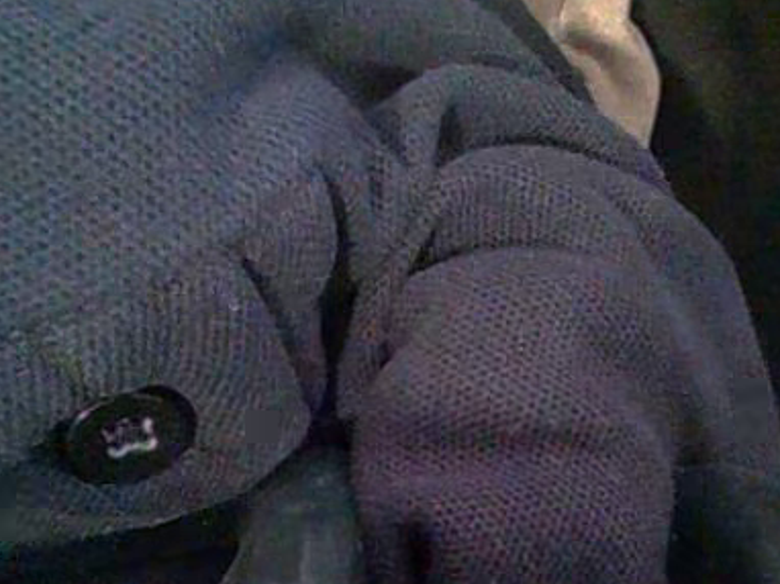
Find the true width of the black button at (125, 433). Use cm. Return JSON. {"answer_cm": 1.2}
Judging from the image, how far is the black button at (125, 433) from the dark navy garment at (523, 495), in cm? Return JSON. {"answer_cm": 3.5}
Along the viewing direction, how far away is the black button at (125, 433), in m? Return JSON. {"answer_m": 0.072}
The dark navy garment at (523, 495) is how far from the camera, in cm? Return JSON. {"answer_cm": 7.4}
